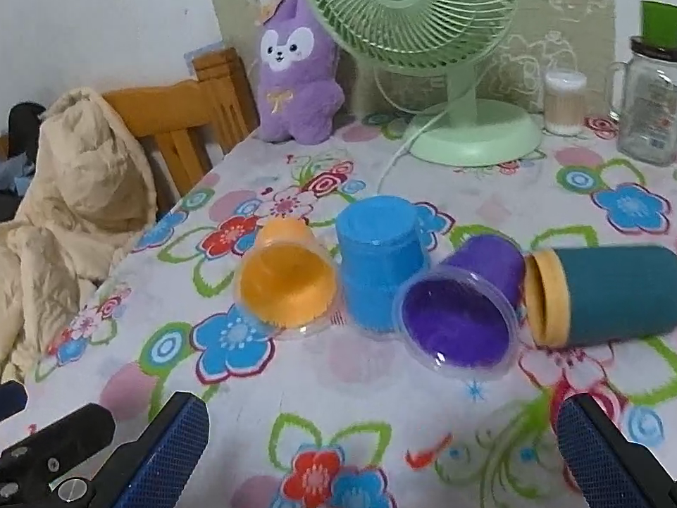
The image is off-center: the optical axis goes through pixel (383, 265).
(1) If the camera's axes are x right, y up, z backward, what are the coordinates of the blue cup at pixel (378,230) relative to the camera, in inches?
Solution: (-0.1, 1.1, -10.4)
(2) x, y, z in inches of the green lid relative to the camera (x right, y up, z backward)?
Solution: (11.7, 10.6, -12.8)
